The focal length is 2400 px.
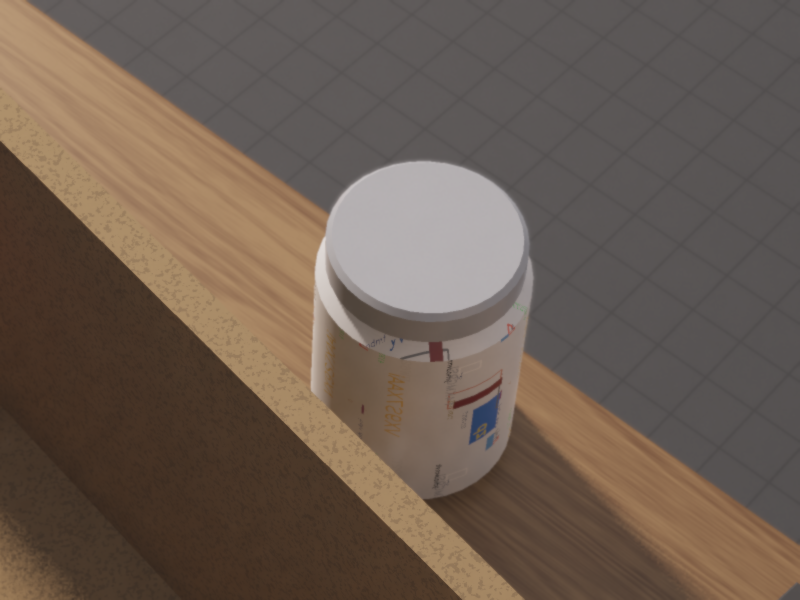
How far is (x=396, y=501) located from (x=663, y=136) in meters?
1.199

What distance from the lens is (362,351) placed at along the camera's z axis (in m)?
0.786

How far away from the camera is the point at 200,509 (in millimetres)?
759

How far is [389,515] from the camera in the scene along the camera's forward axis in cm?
65.0

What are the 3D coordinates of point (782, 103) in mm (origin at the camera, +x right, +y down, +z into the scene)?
(294, -151, 1848)

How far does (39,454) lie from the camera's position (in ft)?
2.803

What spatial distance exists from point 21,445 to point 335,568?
0.657 ft

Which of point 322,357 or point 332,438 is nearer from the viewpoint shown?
point 332,438

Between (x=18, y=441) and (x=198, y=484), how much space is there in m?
0.132

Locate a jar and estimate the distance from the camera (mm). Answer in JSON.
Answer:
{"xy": [423, 320], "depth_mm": 768}

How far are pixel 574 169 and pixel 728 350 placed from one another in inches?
7.58

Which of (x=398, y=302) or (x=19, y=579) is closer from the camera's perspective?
(x=398, y=302)

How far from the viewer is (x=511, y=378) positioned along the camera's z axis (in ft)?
2.689

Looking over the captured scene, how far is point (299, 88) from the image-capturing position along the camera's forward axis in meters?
1.833

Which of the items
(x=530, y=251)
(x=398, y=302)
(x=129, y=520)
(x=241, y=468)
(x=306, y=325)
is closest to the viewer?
(x=241, y=468)

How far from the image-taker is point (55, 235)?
0.729 metres

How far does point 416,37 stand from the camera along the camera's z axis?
187.1 cm

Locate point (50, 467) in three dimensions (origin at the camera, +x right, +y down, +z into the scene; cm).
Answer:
(-12.4, 5.9, 85.1)
